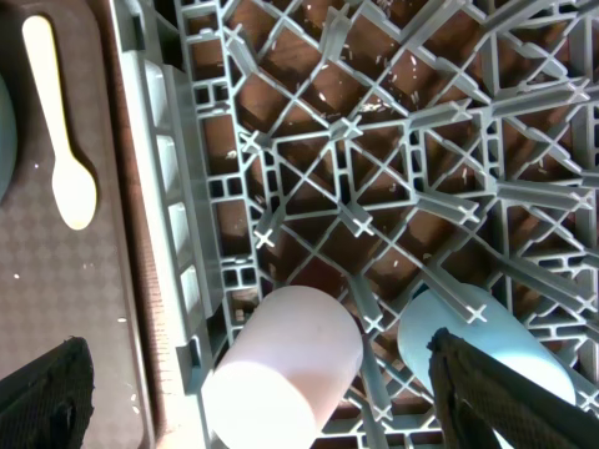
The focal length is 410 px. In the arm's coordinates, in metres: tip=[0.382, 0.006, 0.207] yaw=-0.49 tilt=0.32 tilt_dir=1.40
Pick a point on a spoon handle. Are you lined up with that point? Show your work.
Spoon handle: at (36, 29)
Going straight down, the gripper lands at: (284, 235)
Error right in the picture ~ -0.185 m
Error up in the picture ~ 0.152 m
Picture right, in the arm's axes = (cos(yaw), sin(yaw)) = (cos(-0.49), sin(-0.49)) = (0.882, -0.471)
Picture up, in the arm's axes = (-sin(yaw), cos(yaw)) = (0.471, 0.882)
Move = error right * picture right + error up * picture up = -0.185 * (0.882, -0.471) + 0.152 * (0.471, 0.882) = (-0.092, 0.221) m
New position = tip + move = (0.382, 0.006) + (-0.092, 0.221) = (0.290, 0.227) m
Length of the move = sqrt((-0.092)**2 + 0.221**2) = 0.239 m
Lined up (within 0.02 m)? 0.239 >= 0.02, so no
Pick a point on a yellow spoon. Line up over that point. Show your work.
Yellow spoon: at (73, 182)
Going straight down, the gripper lands at: (284, 235)
Error right in the picture ~ -0.163 m
Error up in the picture ~ 0.039 m
Picture right, in the arm's axes = (cos(yaw), sin(yaw)) = (cos(-0.49), sin(-0.49)) = (0.882, -0.471)
Picture up, in the arm's axes = (-sin(yaw), cos(yaw)) = (0.471, 0.882)
Move = error right * picture right + error up * picture up = -0.163 * (0.882, -0.471) + 0.039 * (0.471, 0.882) = (-0.125, 0.111) m
New position = tip + move = (0.382, 0.006) + (-0.125, 0.111) = (0.257, 0.117) m
Length of the move = sqrt((-0.125)**2 + 0.111**2) = 0.167 m
Lined up before the move (within 0.02 m)? 0.167 >= 0.02, so no
